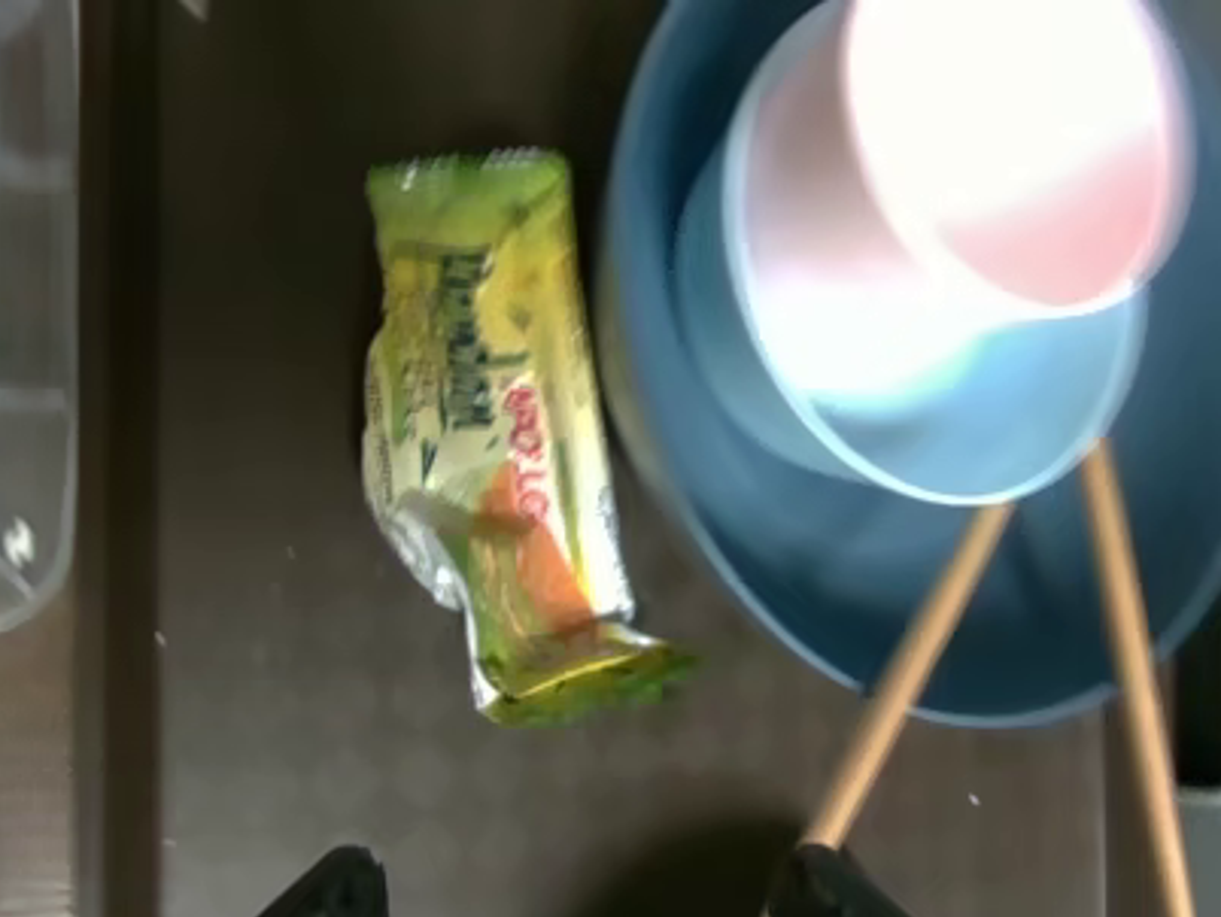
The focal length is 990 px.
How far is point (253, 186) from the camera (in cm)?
21.2
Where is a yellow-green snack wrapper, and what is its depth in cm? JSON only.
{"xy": [499, 441], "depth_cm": 21.6}
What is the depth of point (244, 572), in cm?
20.9
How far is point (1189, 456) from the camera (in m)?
0.272
